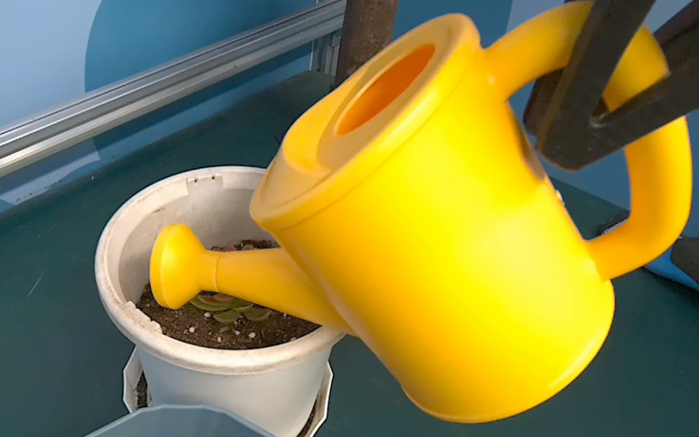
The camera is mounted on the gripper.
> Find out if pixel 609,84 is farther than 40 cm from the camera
nope
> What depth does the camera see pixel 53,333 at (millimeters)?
373 mm
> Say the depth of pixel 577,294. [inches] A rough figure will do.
8 in
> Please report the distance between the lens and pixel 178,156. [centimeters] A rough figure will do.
59 cm
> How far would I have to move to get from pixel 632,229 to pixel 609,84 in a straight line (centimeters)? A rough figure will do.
5 cm
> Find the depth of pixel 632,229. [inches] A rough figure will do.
8 in
